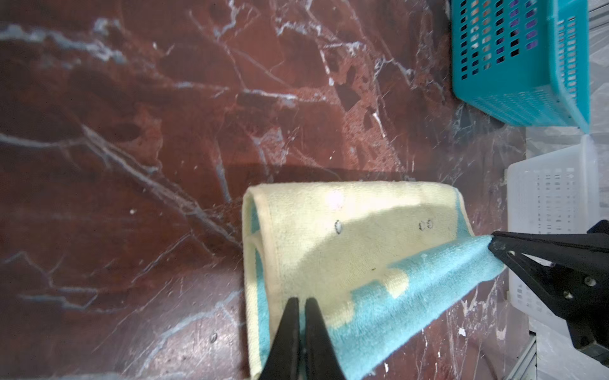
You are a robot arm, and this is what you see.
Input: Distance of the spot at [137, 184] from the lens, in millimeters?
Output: 112 millimeters
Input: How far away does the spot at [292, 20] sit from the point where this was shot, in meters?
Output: 0.166 meters
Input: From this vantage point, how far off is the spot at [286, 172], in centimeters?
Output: 16.1 centimeters
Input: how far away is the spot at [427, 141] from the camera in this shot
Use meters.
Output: 0.276 meters
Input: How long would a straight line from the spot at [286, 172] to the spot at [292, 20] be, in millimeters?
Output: 110 millimeters
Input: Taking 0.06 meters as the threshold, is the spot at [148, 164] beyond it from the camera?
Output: yes
